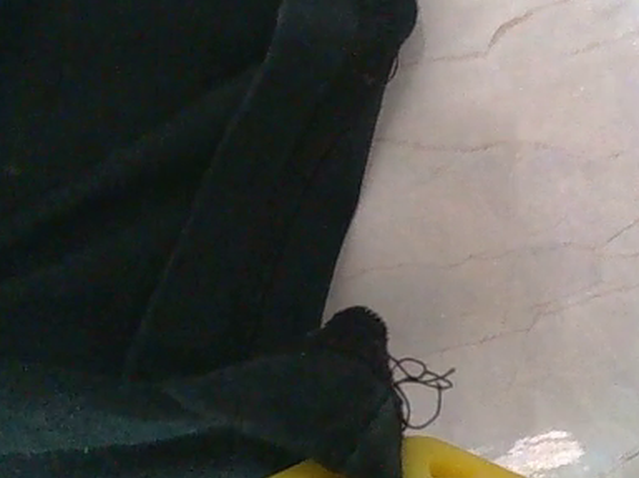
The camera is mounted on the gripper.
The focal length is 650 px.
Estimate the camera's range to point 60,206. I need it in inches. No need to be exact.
6 inches.

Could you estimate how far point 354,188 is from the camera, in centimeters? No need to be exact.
15 centimeters.

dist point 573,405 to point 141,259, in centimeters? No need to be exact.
11 centimeters.

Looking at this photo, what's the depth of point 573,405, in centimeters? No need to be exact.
15 centimeters.

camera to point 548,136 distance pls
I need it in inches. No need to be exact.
6 inches.

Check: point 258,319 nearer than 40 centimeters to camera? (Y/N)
Y.

